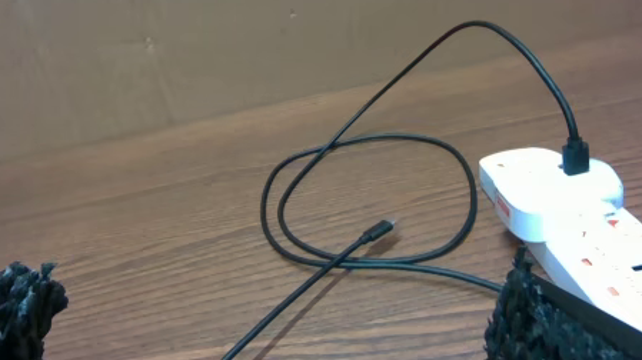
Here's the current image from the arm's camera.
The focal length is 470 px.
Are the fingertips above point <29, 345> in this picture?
yes

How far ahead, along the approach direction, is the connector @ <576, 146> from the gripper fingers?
18 centimetres

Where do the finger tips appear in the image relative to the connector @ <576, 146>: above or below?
below

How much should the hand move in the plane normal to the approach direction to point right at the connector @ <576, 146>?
18 centimetres to the right / 6 centimetres down

